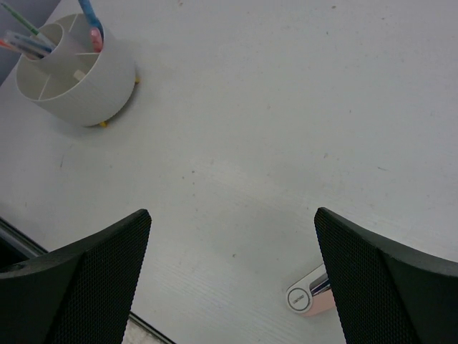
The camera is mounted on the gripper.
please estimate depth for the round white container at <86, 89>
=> 37.0 centimetres
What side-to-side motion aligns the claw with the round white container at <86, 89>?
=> 19.5 centimetres to the left
